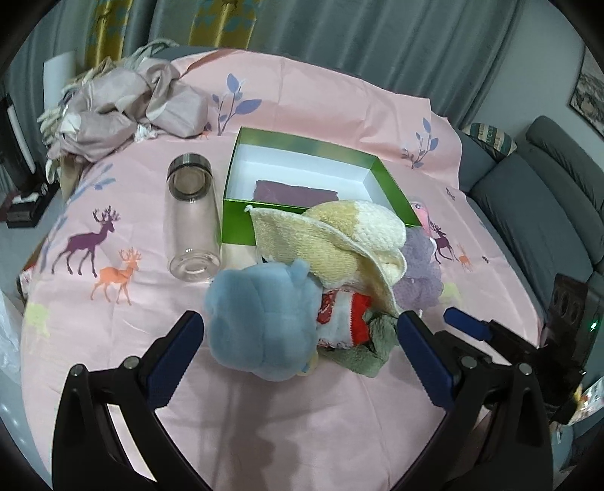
range to point 332,238 - 186 mm
measured distance point 332,238 to point 124,222 - 265 mm
point 340,346 distance to camera - 195 mm
sensor-to-point 415,413 distance - 186 mm
point 447,240 distance from viewpoint - 436 mm
distance camera to point 294,349 - 158 mm
true distance point 340,346 to point 415,413 - 132 mm
point 124,222 or point 131,350 in front - Point 131,350
